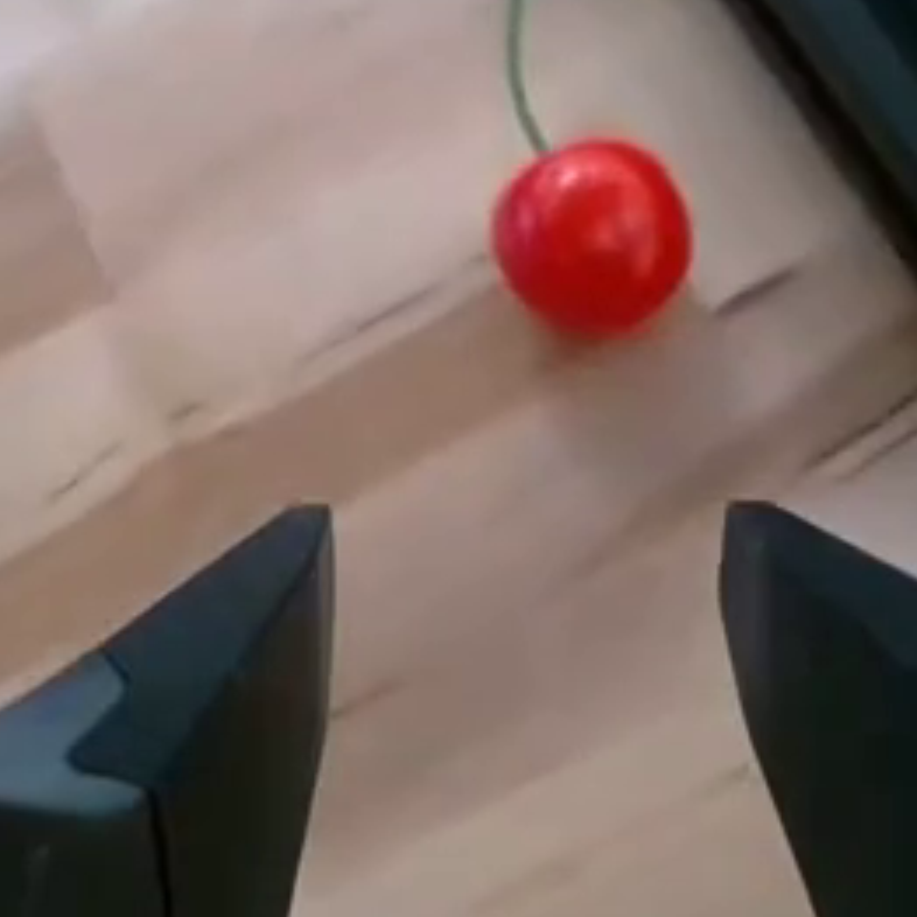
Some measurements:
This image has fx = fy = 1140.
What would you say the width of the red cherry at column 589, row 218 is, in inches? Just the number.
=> 1.0
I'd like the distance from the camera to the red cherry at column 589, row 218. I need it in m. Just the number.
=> 0.146
